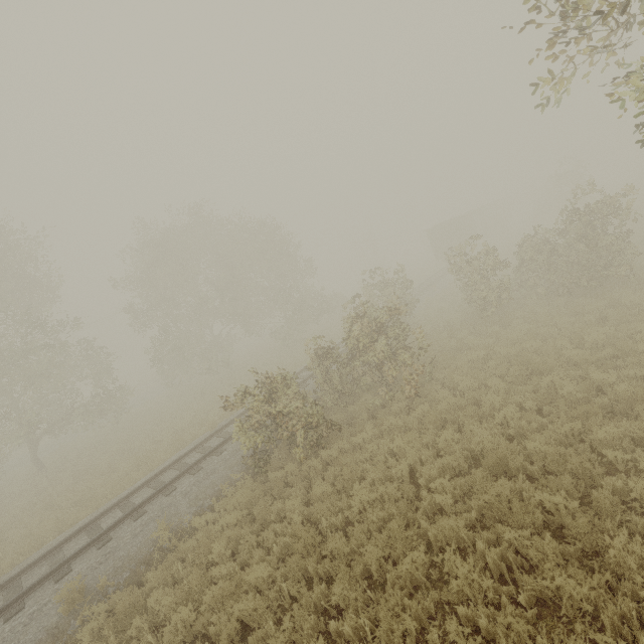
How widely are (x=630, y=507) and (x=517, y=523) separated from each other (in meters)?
1.86

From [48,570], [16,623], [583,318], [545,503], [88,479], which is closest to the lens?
[545,503]

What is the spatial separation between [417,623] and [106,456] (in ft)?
67.6

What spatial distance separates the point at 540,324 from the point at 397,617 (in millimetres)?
12108

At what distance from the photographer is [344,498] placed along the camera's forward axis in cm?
781

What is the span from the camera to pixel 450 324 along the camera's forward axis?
57.8ft

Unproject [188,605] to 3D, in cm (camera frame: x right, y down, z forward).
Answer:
(-264, 560, 637)

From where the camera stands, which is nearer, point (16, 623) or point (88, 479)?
point (16, 623)

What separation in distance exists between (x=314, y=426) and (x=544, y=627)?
6698 millimetres

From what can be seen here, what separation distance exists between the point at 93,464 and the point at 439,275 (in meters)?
32.9

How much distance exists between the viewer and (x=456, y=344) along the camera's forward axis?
14.4m

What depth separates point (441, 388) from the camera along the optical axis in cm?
1108

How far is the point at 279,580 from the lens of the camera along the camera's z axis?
6180mm

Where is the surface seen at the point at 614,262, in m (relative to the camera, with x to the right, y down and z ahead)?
(12.04, -2.47, 13.26)

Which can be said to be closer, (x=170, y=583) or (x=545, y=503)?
(x=545, y=503)

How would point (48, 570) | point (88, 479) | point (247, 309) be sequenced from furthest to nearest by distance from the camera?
point (247, 309), point (88, 479), point (48, 570)

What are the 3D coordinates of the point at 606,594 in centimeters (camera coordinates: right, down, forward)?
(396, 379, 448)

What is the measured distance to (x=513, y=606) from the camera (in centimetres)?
450

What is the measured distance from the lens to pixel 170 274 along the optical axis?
25.7 meters

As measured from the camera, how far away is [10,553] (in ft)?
39.3

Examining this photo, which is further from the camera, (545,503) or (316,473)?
(316,473)

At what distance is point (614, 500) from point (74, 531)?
14.5m
